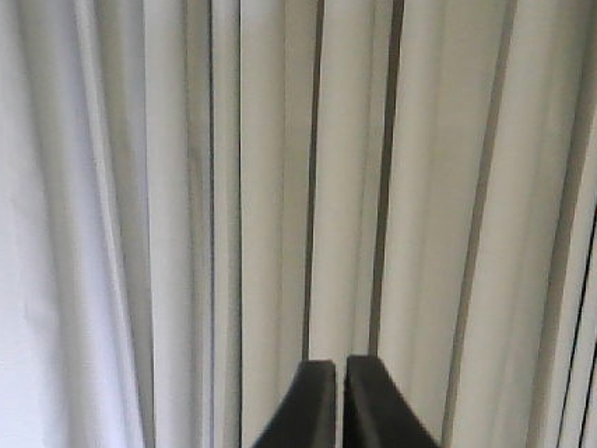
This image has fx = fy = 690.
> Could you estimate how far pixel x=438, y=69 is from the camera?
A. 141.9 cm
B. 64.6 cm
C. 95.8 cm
C. 95.8 cm
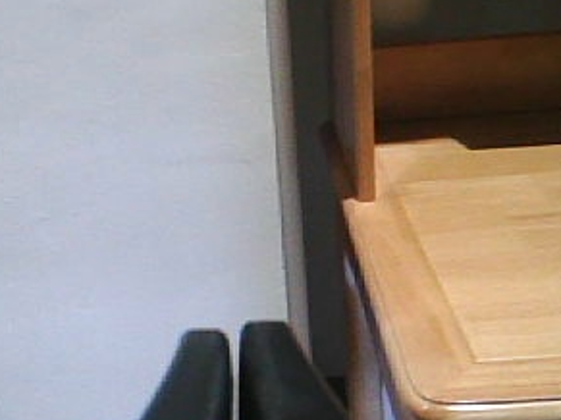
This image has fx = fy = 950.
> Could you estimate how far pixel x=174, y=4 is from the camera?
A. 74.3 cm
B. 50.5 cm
A. 74.3 cm
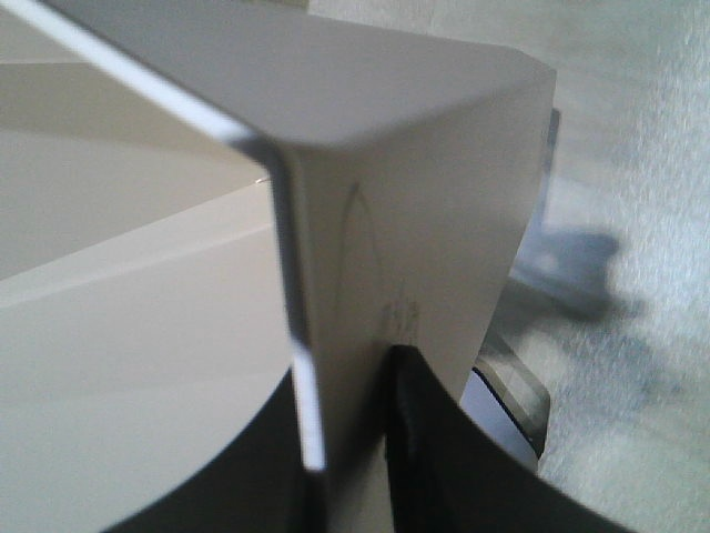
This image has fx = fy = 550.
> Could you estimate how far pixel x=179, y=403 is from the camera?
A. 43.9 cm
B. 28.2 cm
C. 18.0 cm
B. 28.2 cm
